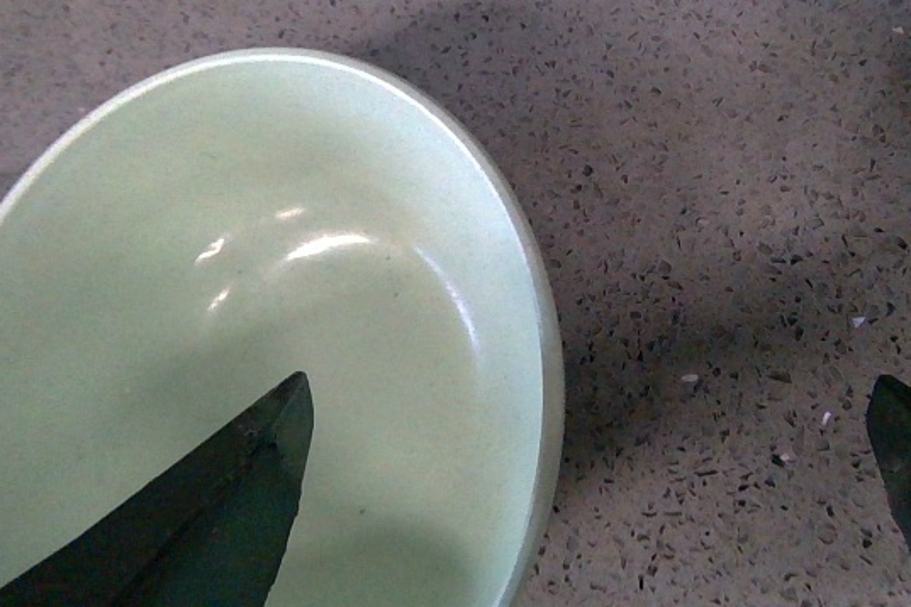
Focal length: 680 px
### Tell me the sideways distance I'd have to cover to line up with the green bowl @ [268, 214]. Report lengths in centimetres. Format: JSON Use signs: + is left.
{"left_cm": 6.6}

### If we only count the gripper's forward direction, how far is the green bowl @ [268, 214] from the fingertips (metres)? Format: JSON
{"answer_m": 0.062}

